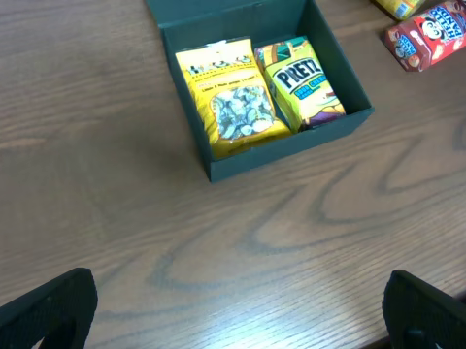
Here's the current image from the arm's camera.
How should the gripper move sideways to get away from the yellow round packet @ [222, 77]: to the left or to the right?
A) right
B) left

A)

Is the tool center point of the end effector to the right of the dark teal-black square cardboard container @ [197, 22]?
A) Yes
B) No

A)

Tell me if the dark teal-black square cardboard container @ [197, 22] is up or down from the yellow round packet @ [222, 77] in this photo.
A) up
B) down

A)

